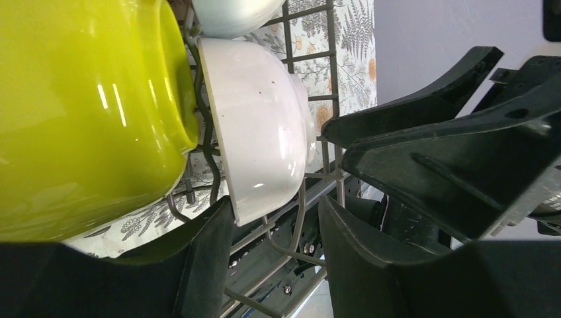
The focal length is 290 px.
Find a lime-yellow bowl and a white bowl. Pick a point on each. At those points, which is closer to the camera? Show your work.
Lime-yellow bowl: pixel (100, 129), depth: about 7.5 cm
White bowl: pixel (262, 117), depth: about 12.8 cm
Comparison: 7.5 < 12.8
Answer: lime-yellow bowl
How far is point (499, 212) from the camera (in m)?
0.14
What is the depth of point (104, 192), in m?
0.09
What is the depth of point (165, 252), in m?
0.07
